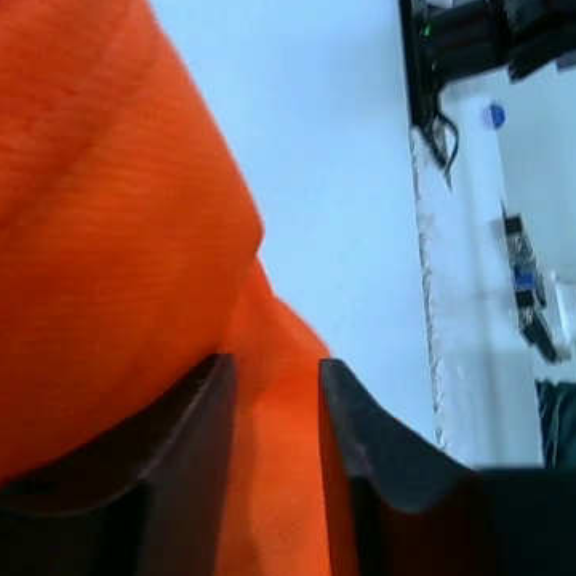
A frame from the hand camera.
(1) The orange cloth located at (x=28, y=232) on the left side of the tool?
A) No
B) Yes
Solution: B
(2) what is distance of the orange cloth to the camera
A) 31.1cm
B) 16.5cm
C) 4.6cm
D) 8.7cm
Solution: D
